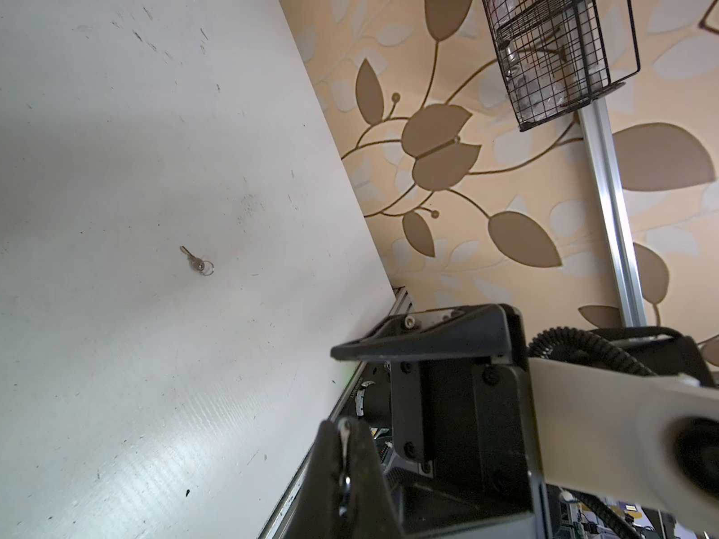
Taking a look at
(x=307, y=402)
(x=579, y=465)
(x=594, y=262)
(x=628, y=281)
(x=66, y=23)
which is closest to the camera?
(x=579, y=465)

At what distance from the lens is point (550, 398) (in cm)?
14.0

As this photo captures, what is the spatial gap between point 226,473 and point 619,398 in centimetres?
32.6

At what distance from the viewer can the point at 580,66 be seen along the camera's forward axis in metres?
0.449

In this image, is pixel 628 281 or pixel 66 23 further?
pixel 628 281

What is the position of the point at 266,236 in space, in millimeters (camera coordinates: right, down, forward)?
(-127, -41, 400)

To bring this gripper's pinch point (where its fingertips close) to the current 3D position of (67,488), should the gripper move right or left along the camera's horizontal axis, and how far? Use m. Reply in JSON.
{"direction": "left", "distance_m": 0.200}

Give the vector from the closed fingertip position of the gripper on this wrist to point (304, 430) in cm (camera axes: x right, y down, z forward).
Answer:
(-6.8, 14.6, 29.4)

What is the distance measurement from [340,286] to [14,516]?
0.402 m

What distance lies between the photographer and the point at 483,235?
63.3 cm

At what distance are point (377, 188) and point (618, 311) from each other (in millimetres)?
520

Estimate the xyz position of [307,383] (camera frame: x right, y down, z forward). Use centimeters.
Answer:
(-7.3, 14.6, 40.9)

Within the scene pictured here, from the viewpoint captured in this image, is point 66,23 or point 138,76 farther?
point 138,76

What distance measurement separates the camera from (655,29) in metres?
0.432

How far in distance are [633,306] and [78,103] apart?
31.84 inches

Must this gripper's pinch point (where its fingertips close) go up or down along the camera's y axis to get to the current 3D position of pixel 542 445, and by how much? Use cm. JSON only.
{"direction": "down", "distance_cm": 2.5}

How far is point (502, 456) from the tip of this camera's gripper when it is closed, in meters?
0.080

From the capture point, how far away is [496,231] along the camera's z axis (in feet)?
2.034

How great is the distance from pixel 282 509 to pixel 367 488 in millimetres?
350

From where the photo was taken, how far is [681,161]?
0.475m

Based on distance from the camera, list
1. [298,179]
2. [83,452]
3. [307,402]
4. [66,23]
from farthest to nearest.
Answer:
[298,179]
[307,402]
[66,23]
[83,452]

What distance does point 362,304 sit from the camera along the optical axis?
1.862 ft

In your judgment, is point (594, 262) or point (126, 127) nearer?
point (126, 127)

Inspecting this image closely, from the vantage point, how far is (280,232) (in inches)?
16.77

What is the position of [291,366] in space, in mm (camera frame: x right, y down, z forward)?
(-90, 119, 392)

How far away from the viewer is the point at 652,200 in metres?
0.505

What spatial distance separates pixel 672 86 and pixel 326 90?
564mm
